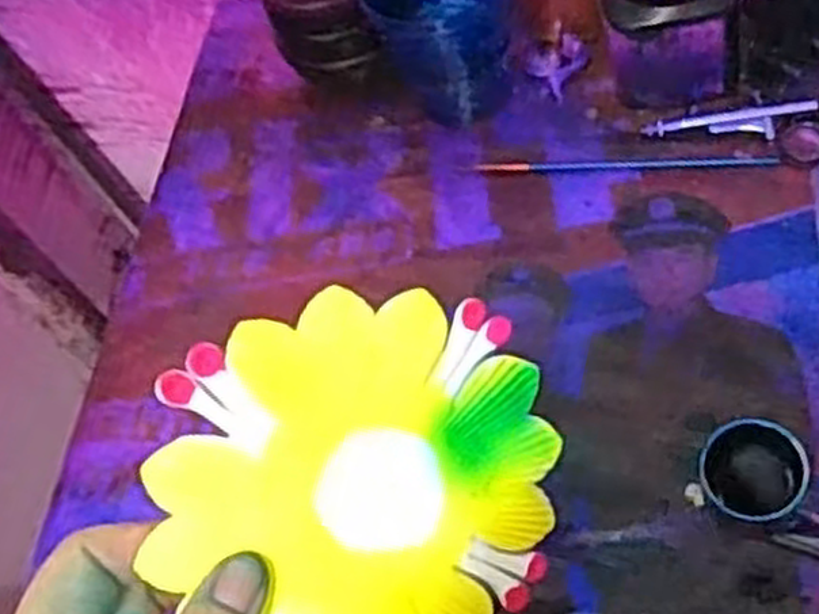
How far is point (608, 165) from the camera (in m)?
0.531
